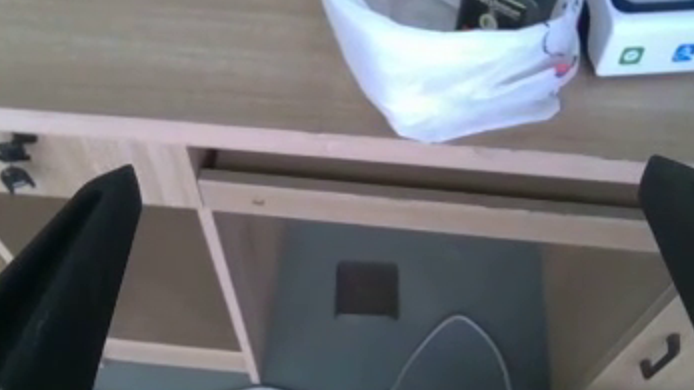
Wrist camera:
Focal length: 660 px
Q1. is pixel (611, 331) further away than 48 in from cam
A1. no

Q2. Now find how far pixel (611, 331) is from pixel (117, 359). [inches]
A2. 30.2

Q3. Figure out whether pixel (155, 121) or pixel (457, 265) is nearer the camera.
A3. pixel (155, 121)

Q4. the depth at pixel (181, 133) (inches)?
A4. 20.2

